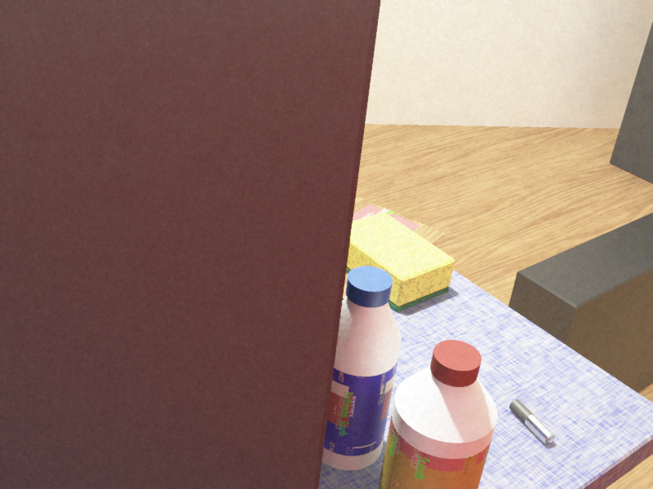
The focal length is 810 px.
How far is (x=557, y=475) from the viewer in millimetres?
609

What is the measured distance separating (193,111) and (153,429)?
0.178 m

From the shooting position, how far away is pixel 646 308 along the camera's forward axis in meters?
1.851

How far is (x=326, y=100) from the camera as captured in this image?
34.0cm

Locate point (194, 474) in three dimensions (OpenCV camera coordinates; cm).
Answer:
(-7.2, 12.6, 44.3)

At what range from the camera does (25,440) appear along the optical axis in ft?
1.335

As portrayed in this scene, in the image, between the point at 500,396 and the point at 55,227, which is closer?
the point at 55,227

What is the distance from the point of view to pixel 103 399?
0.402 m

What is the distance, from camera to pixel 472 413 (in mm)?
499

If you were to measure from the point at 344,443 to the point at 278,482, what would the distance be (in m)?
0.127

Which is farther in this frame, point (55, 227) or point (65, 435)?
point (65, 435)

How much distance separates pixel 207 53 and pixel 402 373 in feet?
1.416

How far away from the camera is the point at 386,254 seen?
2.557ft

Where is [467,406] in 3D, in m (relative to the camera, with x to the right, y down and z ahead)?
(0.087, 0.100, 0.498)

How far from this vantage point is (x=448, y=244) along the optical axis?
104.62 inches

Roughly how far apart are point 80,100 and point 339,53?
0.105 m

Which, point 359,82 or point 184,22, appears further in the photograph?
point 359,82
